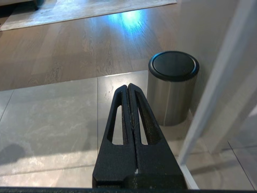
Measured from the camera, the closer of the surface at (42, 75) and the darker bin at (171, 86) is the darker bin at (171, 86).
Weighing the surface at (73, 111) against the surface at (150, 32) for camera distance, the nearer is the surface at (73, 111).
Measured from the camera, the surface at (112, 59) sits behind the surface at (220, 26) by twenty-seven inches.
